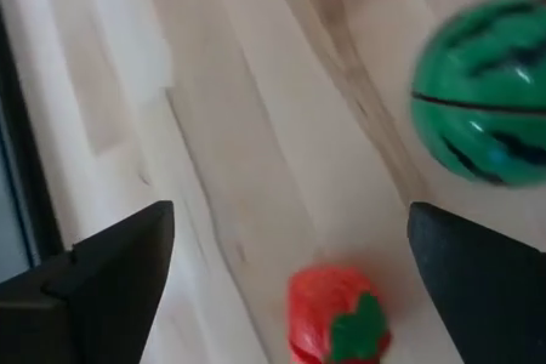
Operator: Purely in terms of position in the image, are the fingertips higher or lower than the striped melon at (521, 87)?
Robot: lower
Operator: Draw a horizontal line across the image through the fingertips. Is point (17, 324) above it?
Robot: no
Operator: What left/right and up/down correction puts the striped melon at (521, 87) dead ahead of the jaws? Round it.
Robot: 6 centimeters to the right, 3 centimeters up
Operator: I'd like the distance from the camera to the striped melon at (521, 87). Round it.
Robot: 11 centimeters
